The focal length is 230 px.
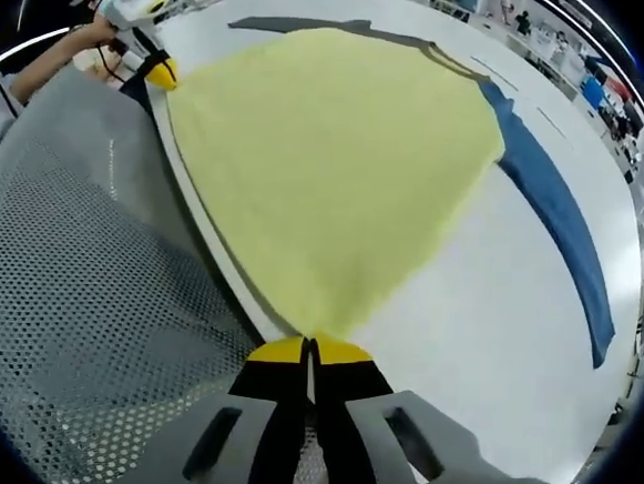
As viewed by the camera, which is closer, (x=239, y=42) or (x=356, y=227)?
(x=356, y=227)

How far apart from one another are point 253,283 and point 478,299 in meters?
0.147

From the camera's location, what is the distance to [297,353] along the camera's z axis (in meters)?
0.093

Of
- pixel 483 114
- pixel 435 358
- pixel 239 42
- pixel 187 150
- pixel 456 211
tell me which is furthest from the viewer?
pixel 239 42

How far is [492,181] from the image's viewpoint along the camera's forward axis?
16.7 centimetres

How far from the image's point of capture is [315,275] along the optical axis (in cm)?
13.5

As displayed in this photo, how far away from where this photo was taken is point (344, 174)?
0.529 feet

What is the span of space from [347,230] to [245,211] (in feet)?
0.225

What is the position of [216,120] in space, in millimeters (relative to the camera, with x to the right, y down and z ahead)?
(-102, -118, 190)

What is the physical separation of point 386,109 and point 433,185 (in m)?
0.093

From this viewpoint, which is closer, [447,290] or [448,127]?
[447,290]

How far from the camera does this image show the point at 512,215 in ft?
0.504

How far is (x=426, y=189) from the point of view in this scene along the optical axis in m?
0.157

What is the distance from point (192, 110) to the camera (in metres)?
0.201

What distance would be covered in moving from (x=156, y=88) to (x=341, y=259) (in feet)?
1.263

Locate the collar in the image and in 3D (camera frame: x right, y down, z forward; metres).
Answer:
(451,66), at (0.214, -0.279, 0.254)

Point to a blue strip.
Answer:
(555, 218)

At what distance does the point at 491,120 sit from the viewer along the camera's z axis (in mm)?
195

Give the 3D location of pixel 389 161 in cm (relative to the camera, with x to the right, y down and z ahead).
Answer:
(5.2, -6.1, 16.6)
